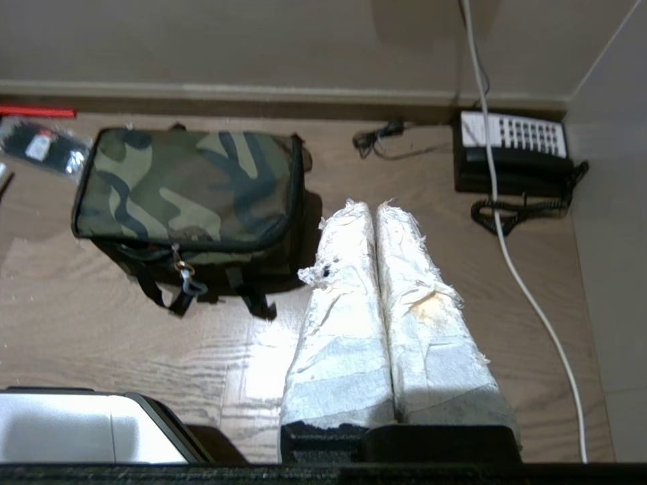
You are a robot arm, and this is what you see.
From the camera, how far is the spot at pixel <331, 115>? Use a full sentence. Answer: From where the picture was taken, the spot at pixel <331, 115> is about 88.8cm away.
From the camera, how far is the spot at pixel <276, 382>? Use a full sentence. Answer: From where the picture was taken, the spot at pixel <276, 382> is about 70.9cm away.
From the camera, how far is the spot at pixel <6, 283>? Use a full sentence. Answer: From where the picture was taken, the spot at pixel <6, 283> is about 79.3cm away.
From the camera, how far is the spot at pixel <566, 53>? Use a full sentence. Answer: From where the picture was taken, the spot at pixel <566, 53> is about 72.6cm away.
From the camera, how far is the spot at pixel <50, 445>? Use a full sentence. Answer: From where the picture was taken, the spot at pixel <50, 445> is about 44.2cm away.
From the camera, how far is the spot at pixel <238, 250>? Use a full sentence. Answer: From where the picture was taken, the spot at pixel <238, 250> is about 62.2cm away.
